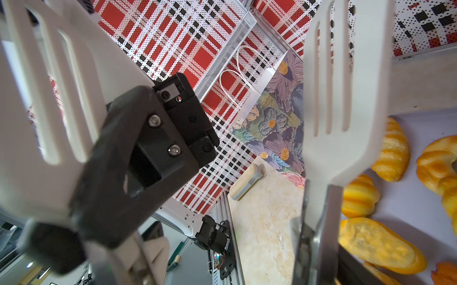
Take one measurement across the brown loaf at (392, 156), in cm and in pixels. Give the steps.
Physical size ≈ 9.9 cm
Opposite edges: (385, 180), (401, 129)
Apparent size = √((401 − 385)² + (180 − 129)²) = 53 px
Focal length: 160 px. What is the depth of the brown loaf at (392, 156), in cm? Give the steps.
Distance = focal length × physical size / apparent size = 160 × 9.9 / 53 = 29.9 cm
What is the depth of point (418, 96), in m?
0.344
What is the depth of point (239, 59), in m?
0.772
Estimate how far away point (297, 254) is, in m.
0.071
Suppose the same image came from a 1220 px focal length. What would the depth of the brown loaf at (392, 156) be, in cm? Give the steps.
Distance = focal length × physical size / apparent size = 1220 × 9.9 / 53 = 227.9 cm
